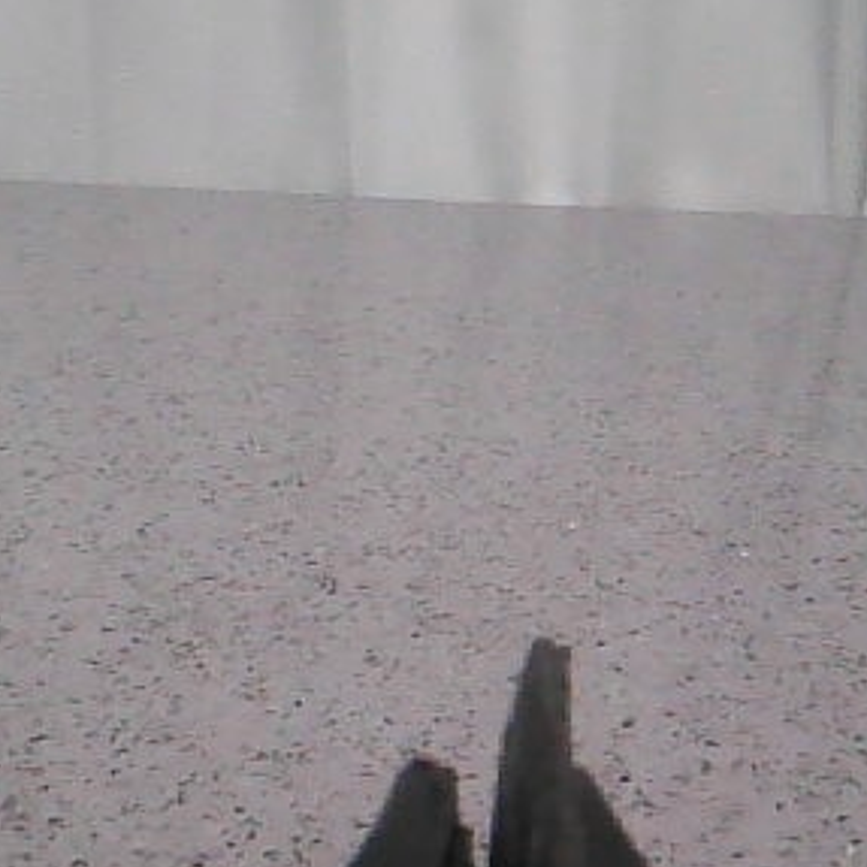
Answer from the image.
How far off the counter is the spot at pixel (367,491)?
0.0 centimetres
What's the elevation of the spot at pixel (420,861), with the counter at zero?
9.4 centimetres
